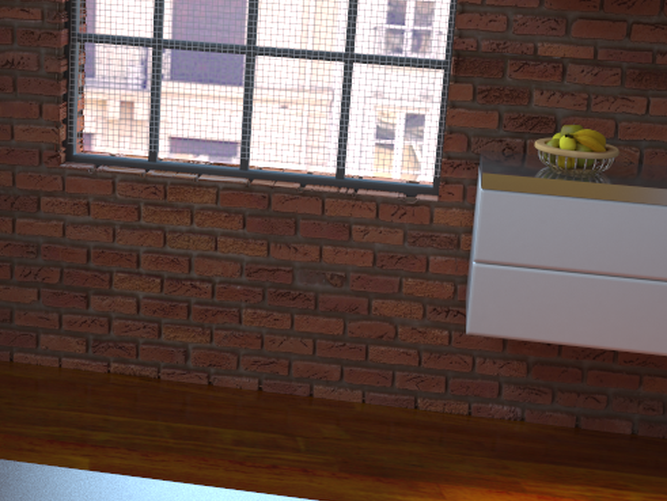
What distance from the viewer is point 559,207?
3351mm

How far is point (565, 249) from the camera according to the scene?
11.1 ft

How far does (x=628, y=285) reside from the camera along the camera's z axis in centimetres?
339

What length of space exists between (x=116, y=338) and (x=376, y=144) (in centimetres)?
370

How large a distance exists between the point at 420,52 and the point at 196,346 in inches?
149

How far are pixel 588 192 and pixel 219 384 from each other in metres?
1.39

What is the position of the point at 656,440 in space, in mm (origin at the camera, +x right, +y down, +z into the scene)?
(1004, 590, 3835)

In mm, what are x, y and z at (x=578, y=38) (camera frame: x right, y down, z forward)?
(722, -629, 3563)

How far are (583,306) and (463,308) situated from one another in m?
0.49

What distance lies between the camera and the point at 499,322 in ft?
11.3

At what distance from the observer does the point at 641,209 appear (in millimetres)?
3329

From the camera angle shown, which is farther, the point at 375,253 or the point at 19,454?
the point at 375,253

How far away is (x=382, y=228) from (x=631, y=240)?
2.58 feet

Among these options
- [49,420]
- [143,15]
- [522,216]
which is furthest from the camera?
[143,15]

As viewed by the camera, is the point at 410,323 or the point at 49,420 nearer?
the point at 49,420

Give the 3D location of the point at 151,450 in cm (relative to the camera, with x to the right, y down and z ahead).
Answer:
(-53, 58, 347)

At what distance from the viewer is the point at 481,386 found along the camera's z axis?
12.7ft

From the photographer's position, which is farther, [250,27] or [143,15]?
[143,15]

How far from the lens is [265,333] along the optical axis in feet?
12.8

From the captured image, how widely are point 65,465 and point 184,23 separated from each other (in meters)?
4.26

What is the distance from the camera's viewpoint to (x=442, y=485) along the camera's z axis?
11.2 ft

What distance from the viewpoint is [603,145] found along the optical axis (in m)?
3.45

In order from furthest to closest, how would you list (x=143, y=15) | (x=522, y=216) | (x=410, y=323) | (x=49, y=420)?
(x=143, y=15)
(x=410, y=323)
(x=49, y=420)
(x=522, y=216)
